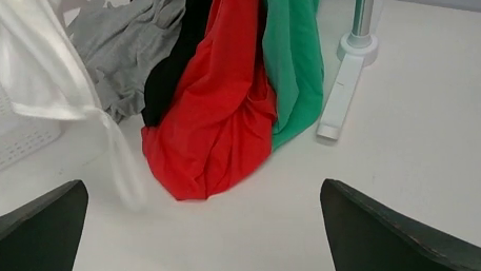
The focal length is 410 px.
Are the gripper fingertips closer than 0.2 m to the red garment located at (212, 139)? True or false?
false
